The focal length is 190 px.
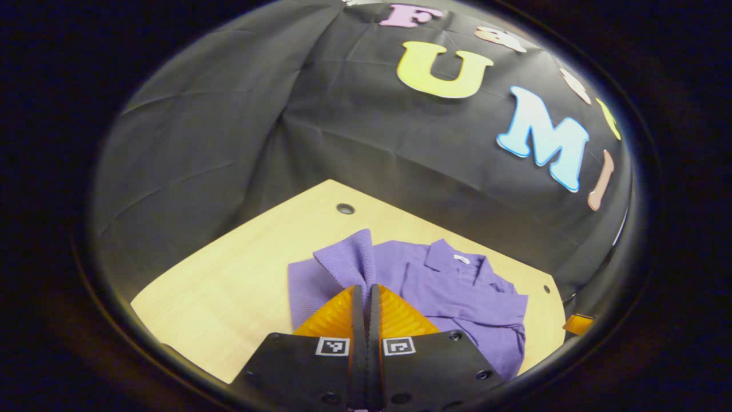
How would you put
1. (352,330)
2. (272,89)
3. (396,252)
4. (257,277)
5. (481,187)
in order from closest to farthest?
(352,330) → (257,277) → (396,252) → (481,187) → (272,89)

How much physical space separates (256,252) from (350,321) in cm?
30.2

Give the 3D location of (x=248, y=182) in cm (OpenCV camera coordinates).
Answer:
(-63.6, -17.1, 84.2)

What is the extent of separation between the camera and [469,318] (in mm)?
261

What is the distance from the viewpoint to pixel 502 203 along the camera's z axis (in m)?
0.498

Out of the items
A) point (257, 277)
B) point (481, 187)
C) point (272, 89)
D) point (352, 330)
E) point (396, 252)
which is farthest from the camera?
point (272, 89)

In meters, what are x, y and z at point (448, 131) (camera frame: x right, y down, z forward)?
(0.278, -0.300, 0.517)

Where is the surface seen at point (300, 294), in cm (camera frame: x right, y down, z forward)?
(-10.0, 14.8, 24.3)

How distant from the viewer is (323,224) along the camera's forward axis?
451 mm

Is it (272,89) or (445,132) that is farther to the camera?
(272,89)

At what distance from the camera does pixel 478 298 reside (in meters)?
0.311

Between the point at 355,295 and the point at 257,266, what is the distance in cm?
25.3

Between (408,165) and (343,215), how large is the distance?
12.10 inches

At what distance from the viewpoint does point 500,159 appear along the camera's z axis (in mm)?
464

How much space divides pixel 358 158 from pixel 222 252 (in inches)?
23.31

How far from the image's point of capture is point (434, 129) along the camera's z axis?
21.08 inches

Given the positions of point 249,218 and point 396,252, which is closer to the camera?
point 396,252

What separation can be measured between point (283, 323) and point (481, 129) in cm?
75.3

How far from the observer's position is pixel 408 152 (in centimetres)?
60.1

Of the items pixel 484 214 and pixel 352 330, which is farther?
pixel 484 214

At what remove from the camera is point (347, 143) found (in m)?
0.693

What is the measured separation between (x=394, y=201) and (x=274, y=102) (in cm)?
82.6

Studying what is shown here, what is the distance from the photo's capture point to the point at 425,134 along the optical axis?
0.555 meters
